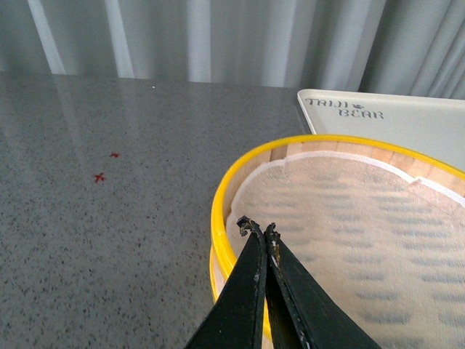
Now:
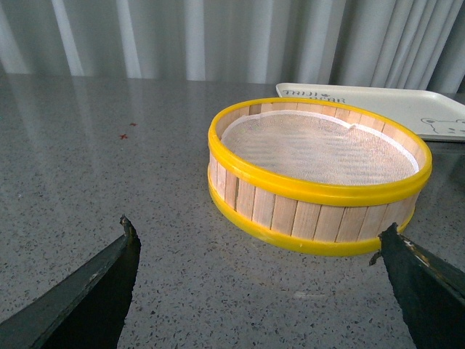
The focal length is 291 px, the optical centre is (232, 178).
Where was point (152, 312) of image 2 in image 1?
out of view
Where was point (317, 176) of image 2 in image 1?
[378, 286]
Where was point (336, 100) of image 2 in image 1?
[371, 114]
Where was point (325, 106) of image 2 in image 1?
[376, 148]
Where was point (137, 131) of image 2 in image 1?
[119, 167]
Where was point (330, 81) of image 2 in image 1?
[360, 85]
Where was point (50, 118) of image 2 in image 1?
[11, 141]
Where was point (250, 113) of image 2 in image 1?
[272, 158]
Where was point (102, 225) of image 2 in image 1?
out of view
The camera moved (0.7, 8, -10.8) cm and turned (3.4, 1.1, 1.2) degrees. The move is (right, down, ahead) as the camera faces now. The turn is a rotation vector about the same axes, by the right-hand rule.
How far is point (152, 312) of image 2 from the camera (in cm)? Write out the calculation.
Same point in image 1: out of view, so can't triangulate
Depth ≈ 18.9 cm
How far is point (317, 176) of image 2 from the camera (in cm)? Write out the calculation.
Same point in image 1: (378, 286)
Lens distortion: small
Corrected for the turn = (378, 286) rotated by (-3.4, -1.1, -1.2) degrees = (377, 302)
Shift in y = 302 − 176 = 126 px
Pixels from centre = 302 − 178 = 124 px
Depth = (focal length × move down − pixels from centre × move ahead) ÷ shift = (291 × 8 − 124 × (-10.8)) ÷ 126 = (2328 − (-1339.2)) ÷ 126 = 3667.2 ÷ 126 = 29.1 cm
